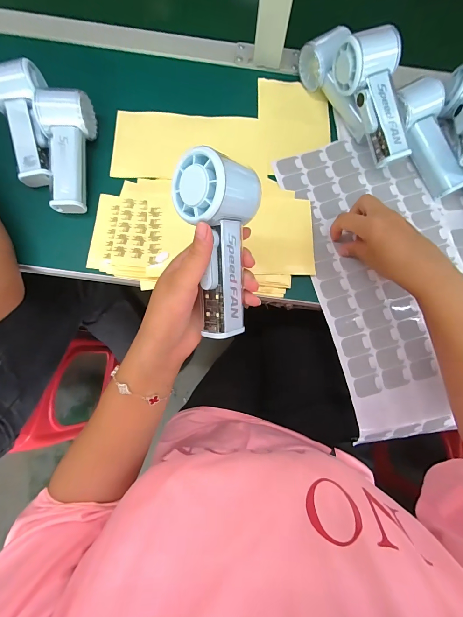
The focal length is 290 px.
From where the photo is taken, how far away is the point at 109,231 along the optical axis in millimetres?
376

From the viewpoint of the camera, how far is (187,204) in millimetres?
233

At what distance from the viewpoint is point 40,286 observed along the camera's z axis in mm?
528

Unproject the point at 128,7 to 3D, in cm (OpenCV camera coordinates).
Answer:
(-42.1, -122.5, 116.3)

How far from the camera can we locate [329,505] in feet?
0.722

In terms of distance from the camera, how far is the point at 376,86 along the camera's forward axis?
0.347m

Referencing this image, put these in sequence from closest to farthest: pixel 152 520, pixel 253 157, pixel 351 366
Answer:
pixel 152 520 → pixel 351 366 → pixel 253 157

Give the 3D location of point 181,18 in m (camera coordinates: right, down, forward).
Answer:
(-0.208, -1.216, 1.198)

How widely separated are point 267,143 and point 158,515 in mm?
452

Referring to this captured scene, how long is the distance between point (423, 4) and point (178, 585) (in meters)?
1.681

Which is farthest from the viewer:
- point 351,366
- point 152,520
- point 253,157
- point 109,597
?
point 253,157

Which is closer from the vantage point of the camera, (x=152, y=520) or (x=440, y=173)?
(x=152, y=520)

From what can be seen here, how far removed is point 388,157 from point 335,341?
241mm

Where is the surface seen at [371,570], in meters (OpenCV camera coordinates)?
(0.088, 0.165, 0.180)

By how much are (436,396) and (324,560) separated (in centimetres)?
26.4

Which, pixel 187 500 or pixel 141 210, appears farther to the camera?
pixel 141 210

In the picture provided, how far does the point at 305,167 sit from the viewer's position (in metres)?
0.407

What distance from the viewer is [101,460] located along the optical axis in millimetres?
283

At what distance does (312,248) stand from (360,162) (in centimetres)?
14.8

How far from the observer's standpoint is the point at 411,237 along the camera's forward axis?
0.295 m

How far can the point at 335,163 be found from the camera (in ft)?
1.331

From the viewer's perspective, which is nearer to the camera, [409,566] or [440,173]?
[409,566]

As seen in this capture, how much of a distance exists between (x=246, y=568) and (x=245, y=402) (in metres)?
0.342
